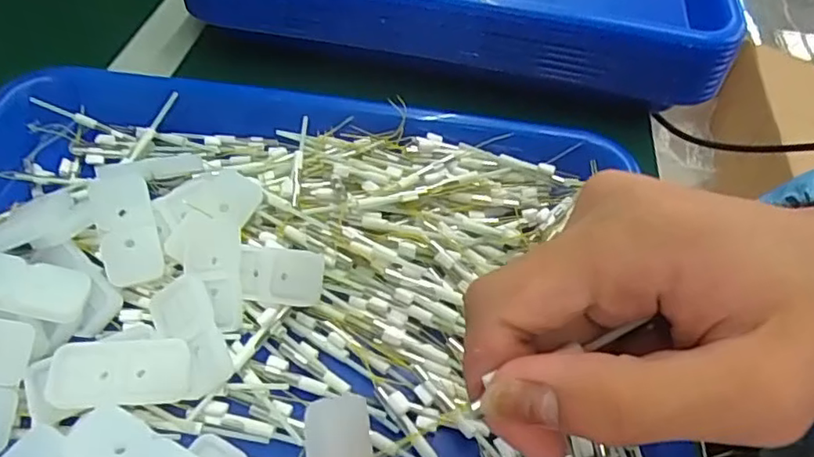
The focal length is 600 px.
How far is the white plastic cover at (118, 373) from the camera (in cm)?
22.0
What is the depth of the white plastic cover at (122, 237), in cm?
25.8
